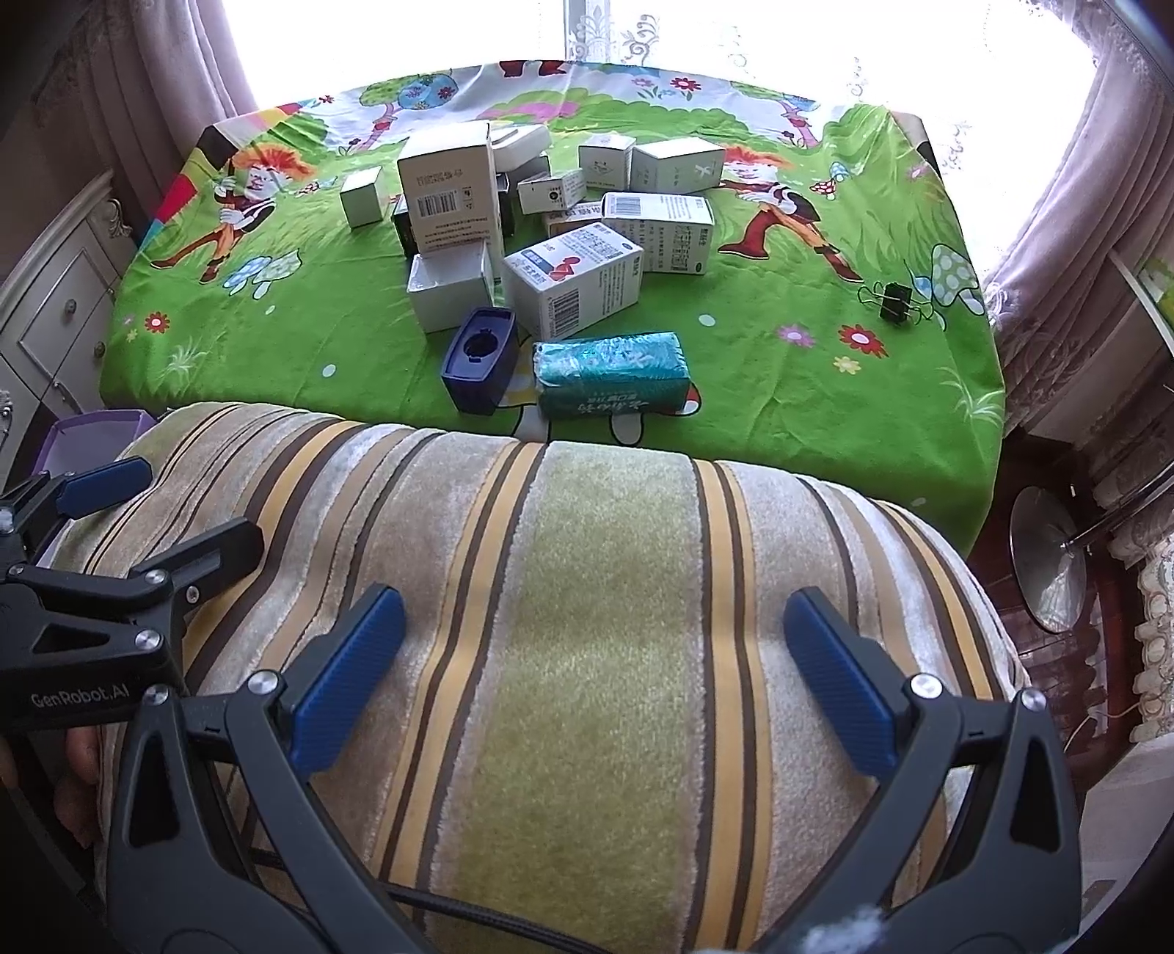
Which object has less sideways clearance from the picture's left border, the teal packet at <613, 375> or the binder clip at <897, 301>?
the teal packet

If the image were flipped horizontally, which would be further left, the teal packet at <613, 375> or the binder clip at <897, 301>?
the binder clip

